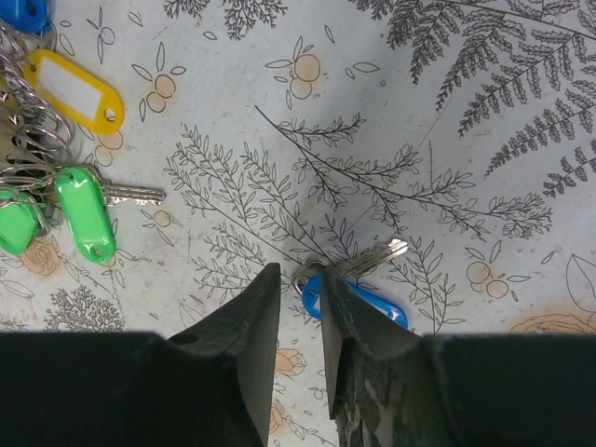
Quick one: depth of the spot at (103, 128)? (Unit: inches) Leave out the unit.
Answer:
6.3
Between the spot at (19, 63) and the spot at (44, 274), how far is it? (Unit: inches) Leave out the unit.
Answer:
4.2
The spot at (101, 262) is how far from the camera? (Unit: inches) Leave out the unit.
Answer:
7.1
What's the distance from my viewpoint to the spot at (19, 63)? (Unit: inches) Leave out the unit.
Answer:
6.2
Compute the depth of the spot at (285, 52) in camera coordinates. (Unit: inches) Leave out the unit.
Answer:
5.4
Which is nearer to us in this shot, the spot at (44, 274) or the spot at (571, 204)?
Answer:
spot at (571, 204)
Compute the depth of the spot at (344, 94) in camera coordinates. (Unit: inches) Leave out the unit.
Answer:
5.4
